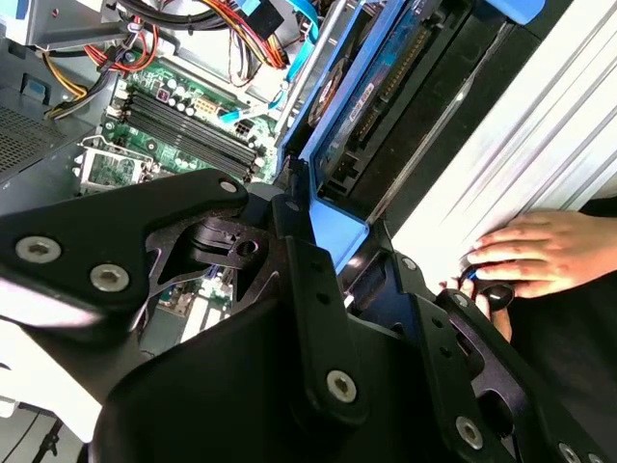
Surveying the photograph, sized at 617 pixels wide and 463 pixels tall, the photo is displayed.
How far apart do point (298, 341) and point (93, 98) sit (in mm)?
400

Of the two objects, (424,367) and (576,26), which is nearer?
(424,367)

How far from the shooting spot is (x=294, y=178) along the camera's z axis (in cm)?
14.2

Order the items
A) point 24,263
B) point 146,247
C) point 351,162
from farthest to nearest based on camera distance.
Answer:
1. point 351,162
2. point 146,247
3. point 24,263

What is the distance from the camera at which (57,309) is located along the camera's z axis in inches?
2.36

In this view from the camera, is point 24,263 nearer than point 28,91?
Yes

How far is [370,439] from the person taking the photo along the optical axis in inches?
2.57

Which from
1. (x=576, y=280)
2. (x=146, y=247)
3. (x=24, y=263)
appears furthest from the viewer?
(x=576, y=280)

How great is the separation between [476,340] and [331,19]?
19.5cm

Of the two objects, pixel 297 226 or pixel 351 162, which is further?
pixel 351 162

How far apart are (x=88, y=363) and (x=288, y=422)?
3.4cm

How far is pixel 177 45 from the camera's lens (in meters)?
0.355

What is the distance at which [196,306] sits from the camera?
1.570 ft

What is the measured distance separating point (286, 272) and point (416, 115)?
0.079 meters

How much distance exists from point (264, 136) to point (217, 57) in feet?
0.279

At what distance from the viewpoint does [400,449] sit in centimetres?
6.6

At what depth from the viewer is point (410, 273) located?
119 millimetres

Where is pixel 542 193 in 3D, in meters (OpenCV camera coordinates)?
(0.272, -0.042, 0.437)

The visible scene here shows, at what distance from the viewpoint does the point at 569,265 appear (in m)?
0.415

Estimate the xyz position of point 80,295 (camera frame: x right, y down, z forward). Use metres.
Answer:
(-0.036, 0.011, 0.061)

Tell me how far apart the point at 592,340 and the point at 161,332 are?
1.849ft

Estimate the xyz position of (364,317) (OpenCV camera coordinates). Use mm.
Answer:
(19, 28, 123)

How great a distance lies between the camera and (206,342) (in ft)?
0.223
